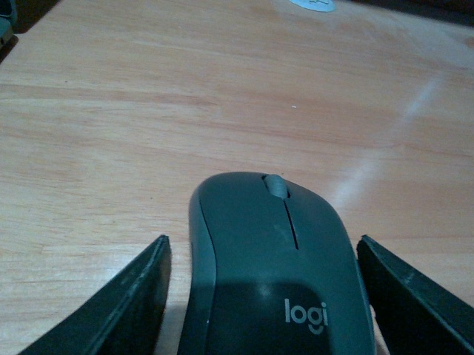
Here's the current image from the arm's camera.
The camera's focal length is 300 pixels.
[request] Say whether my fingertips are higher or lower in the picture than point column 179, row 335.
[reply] Higher.
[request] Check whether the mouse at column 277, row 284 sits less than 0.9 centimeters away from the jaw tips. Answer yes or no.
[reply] No.
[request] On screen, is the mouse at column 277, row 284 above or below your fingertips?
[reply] Below.
